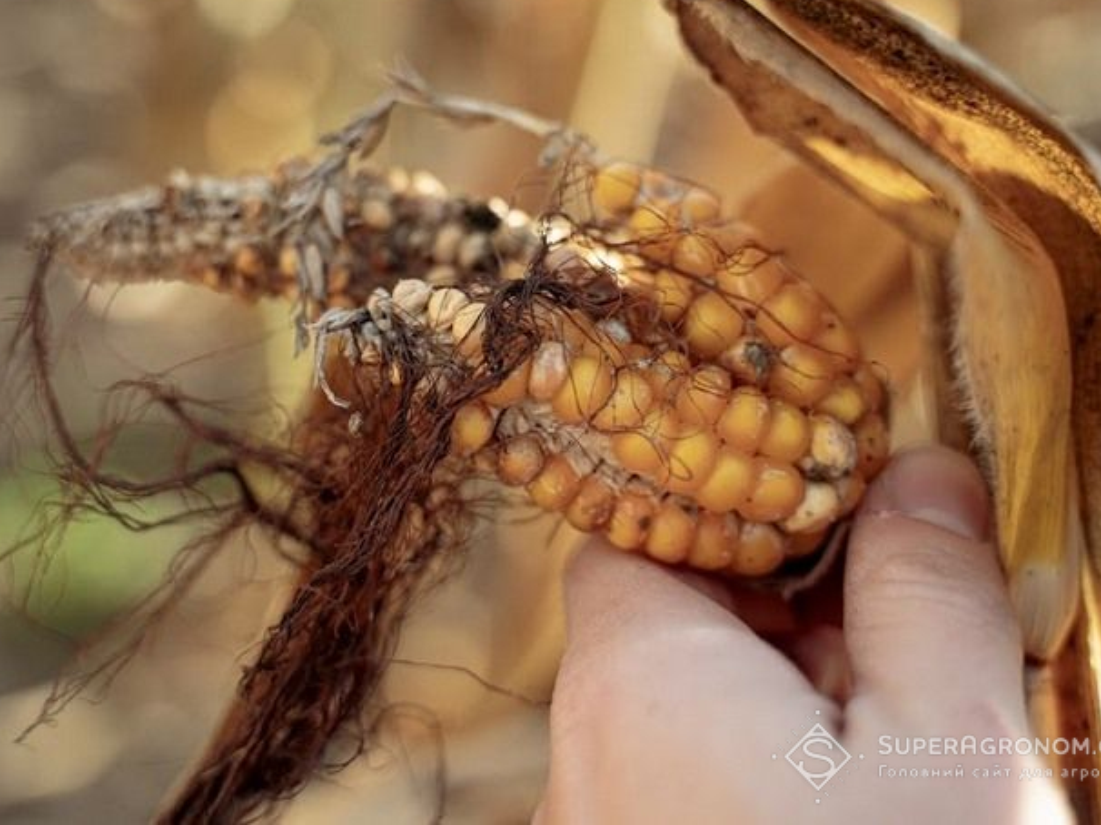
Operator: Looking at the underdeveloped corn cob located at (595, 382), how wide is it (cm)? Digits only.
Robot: 4.3
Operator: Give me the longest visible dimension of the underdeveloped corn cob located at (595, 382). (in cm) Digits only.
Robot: 11.0
